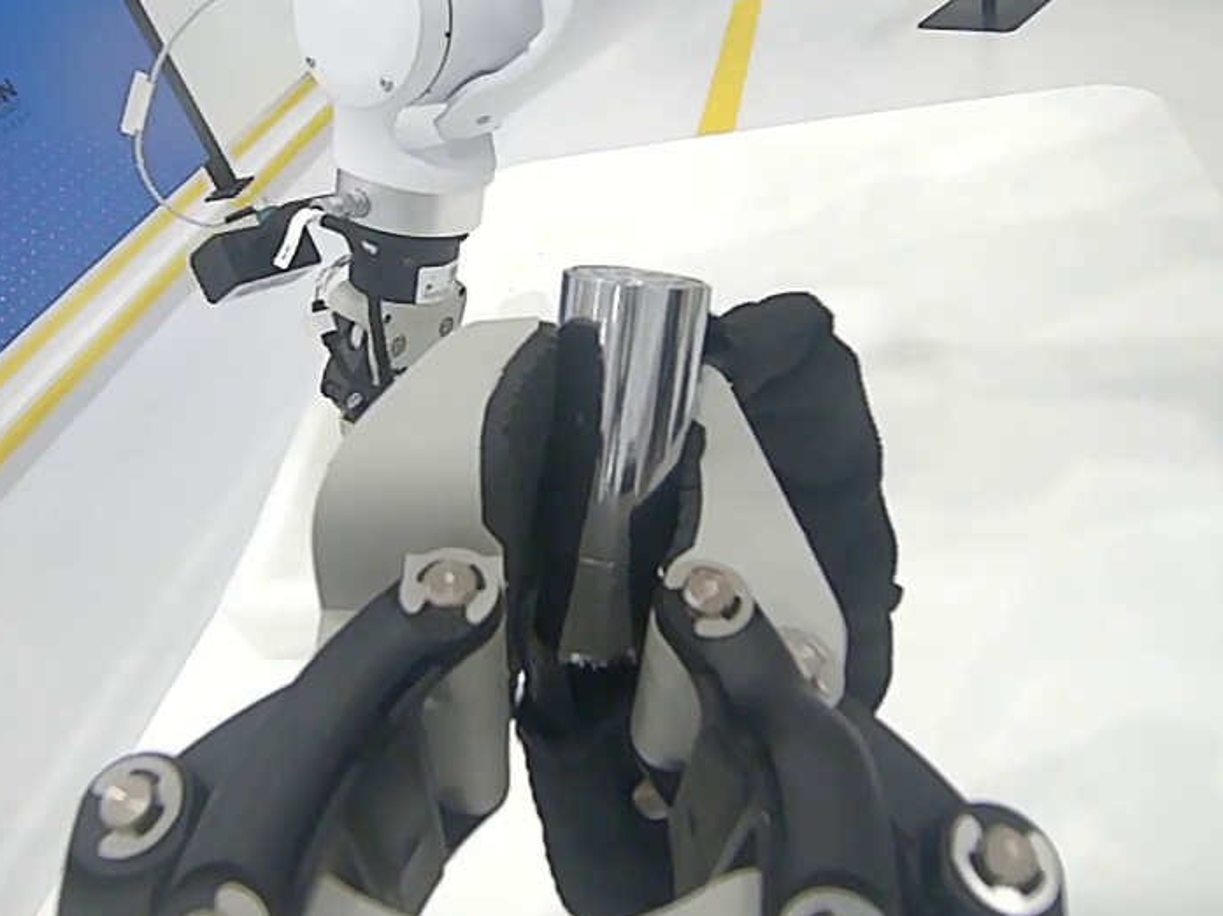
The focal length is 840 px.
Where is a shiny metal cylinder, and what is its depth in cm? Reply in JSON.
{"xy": [629, 330], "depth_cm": 10.6}
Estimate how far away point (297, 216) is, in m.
0.440
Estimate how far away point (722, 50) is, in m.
2.650
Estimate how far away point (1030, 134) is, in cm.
64.3
